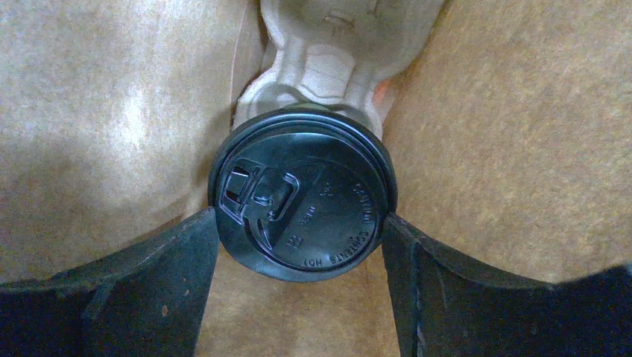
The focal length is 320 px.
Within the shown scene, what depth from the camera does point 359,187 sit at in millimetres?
142

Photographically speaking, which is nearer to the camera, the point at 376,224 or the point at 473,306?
the point at 473,306

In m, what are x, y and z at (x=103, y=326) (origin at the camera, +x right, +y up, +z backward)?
(-0.044, -0.032, -0.066)

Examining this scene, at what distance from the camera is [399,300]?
0.112 metres

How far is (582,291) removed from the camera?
4.0cm

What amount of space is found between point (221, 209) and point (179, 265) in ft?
0.130

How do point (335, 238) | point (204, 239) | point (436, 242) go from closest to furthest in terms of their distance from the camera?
point (436, 242), point (204, 239), point (335, 238)

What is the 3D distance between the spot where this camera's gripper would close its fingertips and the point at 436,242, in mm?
66

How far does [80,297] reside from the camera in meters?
0.060

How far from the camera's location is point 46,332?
0.056 meters

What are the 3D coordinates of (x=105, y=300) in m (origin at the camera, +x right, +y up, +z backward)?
(-0.044, -0.026, -0.067)

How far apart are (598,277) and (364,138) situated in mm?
105

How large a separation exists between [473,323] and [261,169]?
99mm

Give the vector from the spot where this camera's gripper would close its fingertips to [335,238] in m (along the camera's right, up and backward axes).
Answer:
(0.016, -0.010, 0.004)

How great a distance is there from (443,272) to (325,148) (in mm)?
76

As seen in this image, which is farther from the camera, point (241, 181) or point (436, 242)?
point (241, 181)

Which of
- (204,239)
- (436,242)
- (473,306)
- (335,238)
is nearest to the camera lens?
(473,306)

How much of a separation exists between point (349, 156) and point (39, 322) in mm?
111

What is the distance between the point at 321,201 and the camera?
143 mm

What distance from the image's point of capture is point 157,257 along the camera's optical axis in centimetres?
8.9

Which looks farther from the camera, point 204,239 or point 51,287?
point 204,239

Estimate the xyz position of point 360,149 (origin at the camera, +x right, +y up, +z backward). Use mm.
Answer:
(21, 12, -140)

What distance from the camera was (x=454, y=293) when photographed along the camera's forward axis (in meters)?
0.069

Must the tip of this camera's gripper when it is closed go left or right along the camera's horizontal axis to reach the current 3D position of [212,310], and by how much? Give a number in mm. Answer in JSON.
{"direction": "left", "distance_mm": 44}

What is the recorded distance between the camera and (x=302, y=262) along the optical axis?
148 millimetres

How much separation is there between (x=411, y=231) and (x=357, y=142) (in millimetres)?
47
